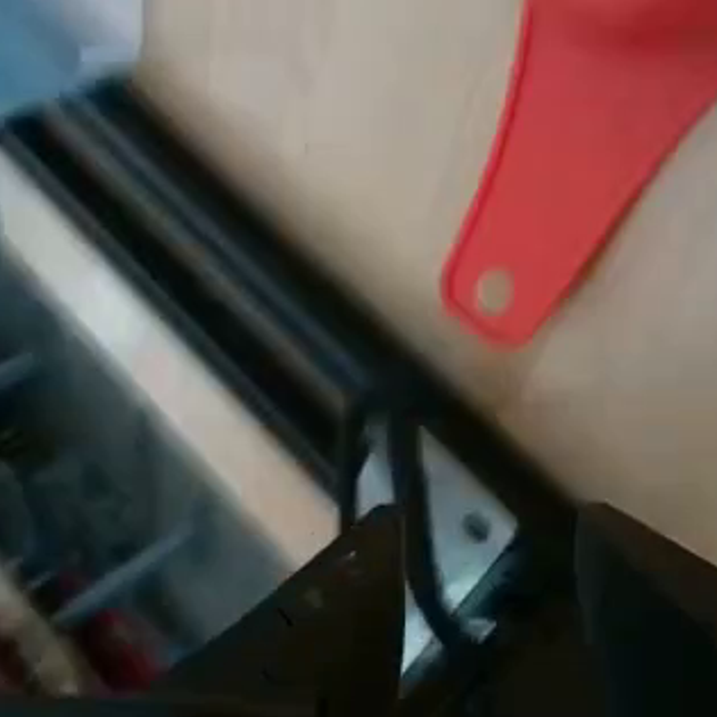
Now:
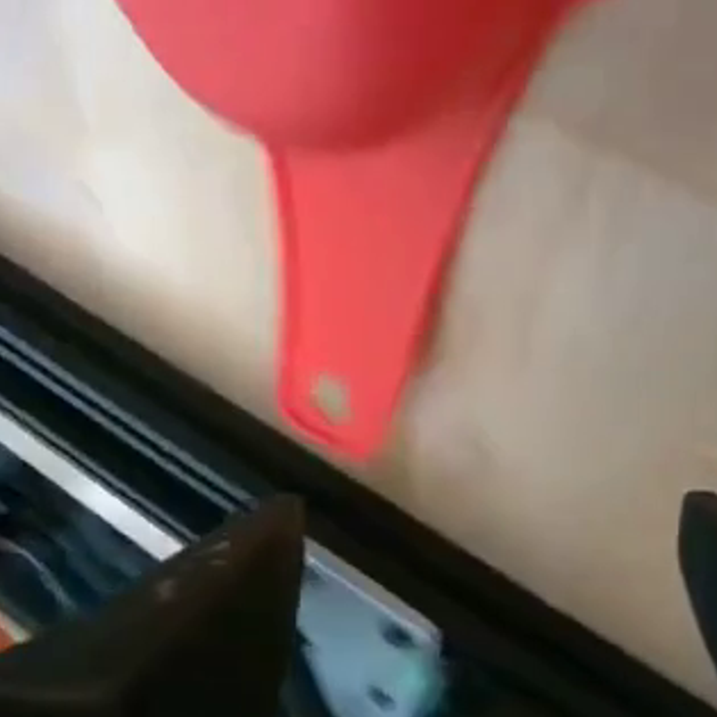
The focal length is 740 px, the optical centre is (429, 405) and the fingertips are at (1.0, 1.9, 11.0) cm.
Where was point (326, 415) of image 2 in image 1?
[483, 305]
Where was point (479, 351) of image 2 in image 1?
[623, 287]
